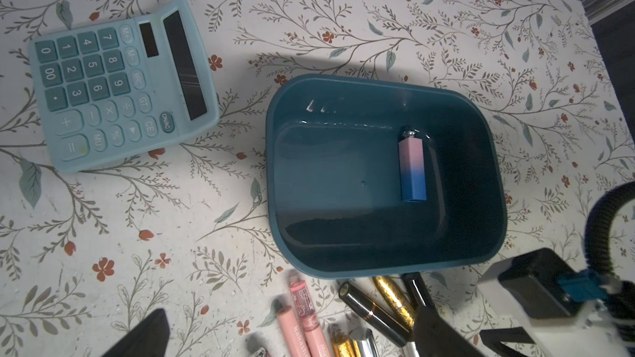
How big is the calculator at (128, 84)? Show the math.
True size ~ 14.5 cm
Opposite edges: (39, 110), (206, 62)
Size in pixels = sqrt((206 - 39)**2 + (110 - 62)**2) = 174 px
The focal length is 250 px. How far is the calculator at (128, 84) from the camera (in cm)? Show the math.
Depth = focal length * true size / size in pixels = 250 * 14.5 / 174 = 20.8 cm
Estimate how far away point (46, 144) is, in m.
0.22
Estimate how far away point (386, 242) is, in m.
0.28
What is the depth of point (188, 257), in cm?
22.8
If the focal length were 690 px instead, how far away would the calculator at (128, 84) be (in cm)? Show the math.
Depth = focal length * true size / size in pixels = 690 * 14.5 / 174 = 57.5 cm
